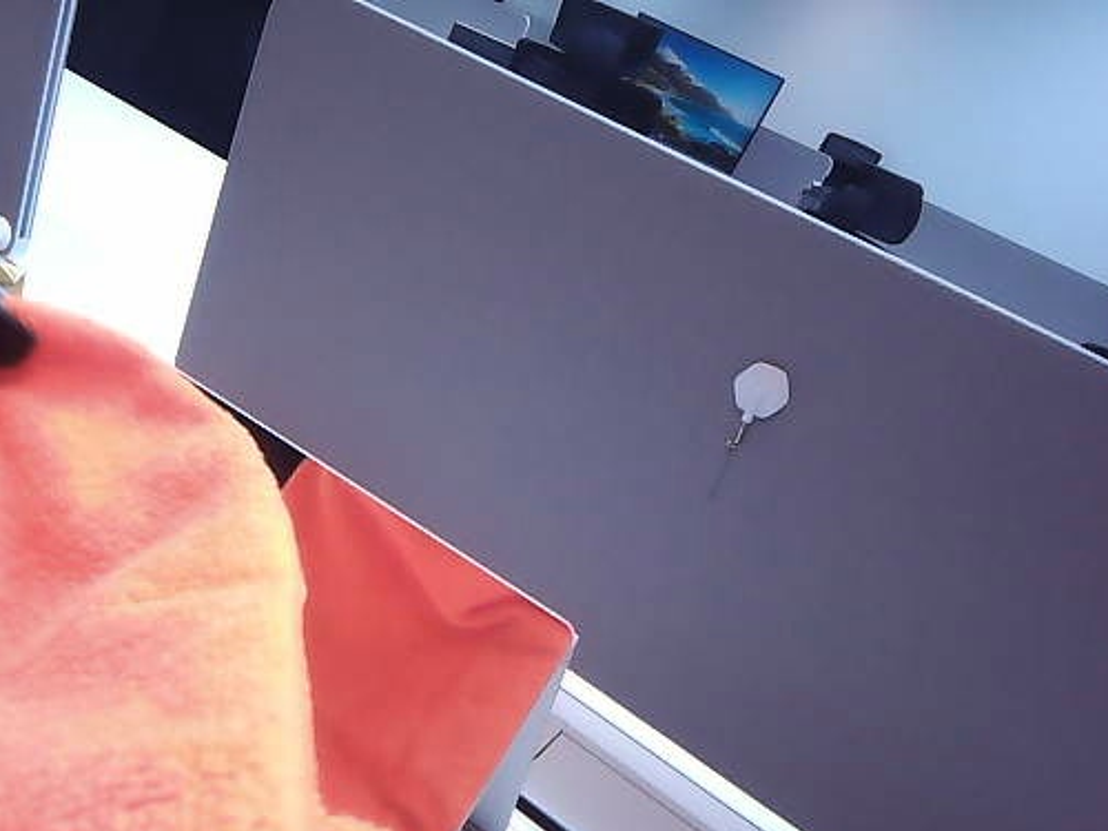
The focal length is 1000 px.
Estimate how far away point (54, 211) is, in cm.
113.1
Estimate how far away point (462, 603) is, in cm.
33.9
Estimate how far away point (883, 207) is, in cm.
250.9
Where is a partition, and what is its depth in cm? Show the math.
Location: (712, 510)
Opposite edges: (594, 683), (893, 259)
Span in pixels = sqrt((893 - 594)^2 + (683 - 259)^2) = 519 px
Actual span: about 31.6 cm
Distance from the camera = focal length * actual span / span in pixels = 1000 * 31.6 / 519 = 60.9 cm
